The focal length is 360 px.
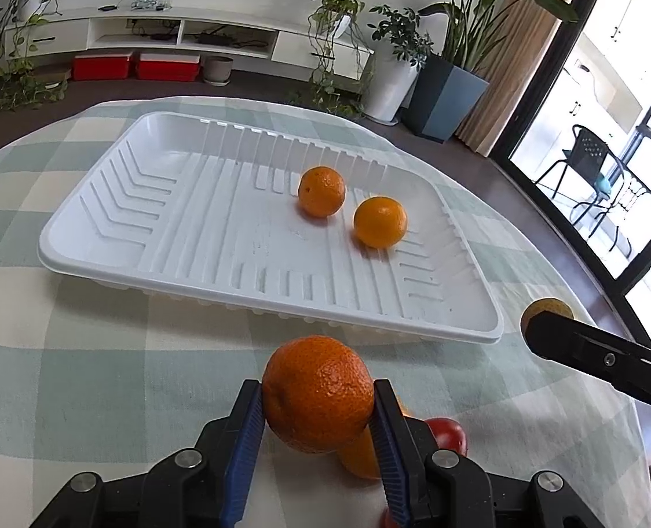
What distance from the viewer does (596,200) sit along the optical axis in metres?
2.106

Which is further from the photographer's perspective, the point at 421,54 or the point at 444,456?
the point at 421,54

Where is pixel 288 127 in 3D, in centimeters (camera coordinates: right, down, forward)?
(-4.1, -15.8, 38.9)

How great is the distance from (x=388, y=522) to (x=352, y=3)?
2.086 meters

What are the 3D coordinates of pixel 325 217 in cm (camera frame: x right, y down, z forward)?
(0.0, -3.6, 27.8)

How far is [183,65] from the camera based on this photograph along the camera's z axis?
1.621m

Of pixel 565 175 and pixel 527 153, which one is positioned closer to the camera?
pixel 565 175

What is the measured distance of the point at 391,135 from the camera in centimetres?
200.1

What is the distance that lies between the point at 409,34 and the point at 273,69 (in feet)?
2.766

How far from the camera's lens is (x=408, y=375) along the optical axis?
0.191 m

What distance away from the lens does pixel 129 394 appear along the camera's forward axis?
13.3 centimetres

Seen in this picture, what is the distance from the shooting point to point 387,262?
263 millimetres

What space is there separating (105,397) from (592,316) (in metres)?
2.009

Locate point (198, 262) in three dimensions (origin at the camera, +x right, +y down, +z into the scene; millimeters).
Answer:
(-75, -2, 203)

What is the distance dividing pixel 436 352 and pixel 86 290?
208 millimetres

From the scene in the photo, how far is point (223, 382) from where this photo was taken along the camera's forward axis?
0.505 ft

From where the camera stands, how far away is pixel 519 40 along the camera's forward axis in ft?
6.038

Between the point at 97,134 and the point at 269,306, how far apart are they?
0.260 metres

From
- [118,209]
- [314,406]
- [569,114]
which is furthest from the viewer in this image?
[569,114]

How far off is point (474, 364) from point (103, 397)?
215 mm

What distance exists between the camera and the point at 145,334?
0.513 ft

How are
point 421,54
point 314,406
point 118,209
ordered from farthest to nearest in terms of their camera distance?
1. point 421,54
2. point 118,209
3. point 314,406

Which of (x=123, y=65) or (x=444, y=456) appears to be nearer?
(x=444, y=456)
